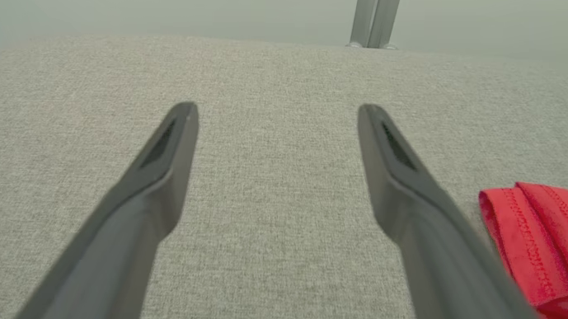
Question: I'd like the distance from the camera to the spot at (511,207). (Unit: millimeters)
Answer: 238 mm

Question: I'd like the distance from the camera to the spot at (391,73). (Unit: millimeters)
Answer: 385 mm

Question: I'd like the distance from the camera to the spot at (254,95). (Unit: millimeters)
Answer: 331 mm

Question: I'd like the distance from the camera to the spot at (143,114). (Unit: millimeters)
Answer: 302 mm

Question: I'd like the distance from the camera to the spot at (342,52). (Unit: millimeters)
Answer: 423 mm

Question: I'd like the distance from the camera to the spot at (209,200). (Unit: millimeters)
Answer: 244 mm

